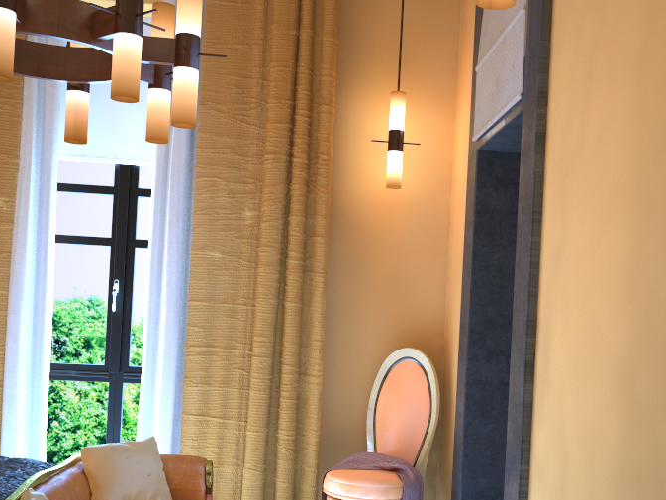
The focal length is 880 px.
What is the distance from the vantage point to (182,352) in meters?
4.94

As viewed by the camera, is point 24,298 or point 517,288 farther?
point 24,298

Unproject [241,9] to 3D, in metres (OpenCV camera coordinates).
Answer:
(-0.50, -1.32, 5.00)

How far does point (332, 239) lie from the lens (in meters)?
5.08

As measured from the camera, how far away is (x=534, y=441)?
3.13 m

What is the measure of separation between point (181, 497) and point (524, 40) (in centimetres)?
257

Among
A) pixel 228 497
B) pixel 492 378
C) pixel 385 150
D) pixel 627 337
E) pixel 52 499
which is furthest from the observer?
pixel 385 150

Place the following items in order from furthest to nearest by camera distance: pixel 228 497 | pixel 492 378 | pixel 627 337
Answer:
pixel 228 497 > pixel 492 378 > pixel 627 337

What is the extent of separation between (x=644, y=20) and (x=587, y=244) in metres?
0.69

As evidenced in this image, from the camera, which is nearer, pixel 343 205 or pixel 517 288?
pixel 517 288

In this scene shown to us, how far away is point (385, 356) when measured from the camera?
505 centimetres

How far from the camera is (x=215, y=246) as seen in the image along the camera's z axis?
4.90 m

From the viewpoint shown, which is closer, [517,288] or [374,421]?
[517,288]

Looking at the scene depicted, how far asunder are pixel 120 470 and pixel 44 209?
5.61 feet

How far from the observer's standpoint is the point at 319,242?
488 centimetres

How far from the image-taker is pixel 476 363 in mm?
4258

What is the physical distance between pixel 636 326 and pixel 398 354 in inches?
106

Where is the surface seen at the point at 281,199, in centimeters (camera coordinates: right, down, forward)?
(-28, -27, 486)

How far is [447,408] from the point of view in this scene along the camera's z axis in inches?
192

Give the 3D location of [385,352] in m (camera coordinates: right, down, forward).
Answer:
(0.30, 0.60, 5.05)

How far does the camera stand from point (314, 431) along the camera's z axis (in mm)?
4794

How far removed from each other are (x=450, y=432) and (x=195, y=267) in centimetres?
167

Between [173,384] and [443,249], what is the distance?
171 centimetres
